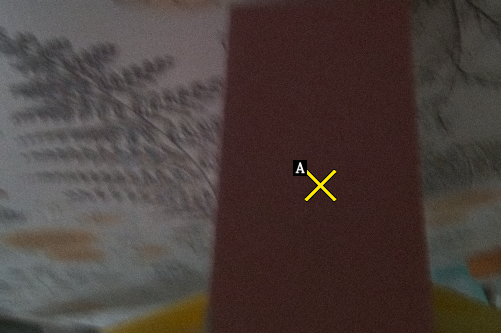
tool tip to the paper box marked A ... 32mm
